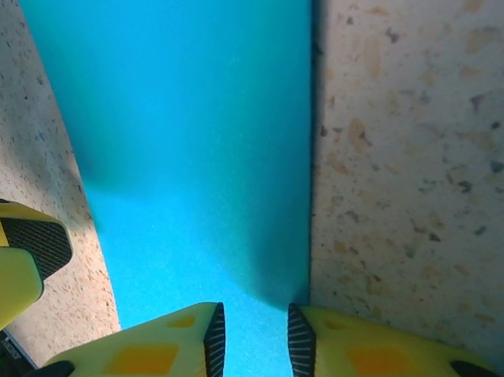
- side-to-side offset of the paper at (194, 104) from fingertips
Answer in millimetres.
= 15 to the left
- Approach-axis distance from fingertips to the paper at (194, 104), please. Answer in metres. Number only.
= 0.018
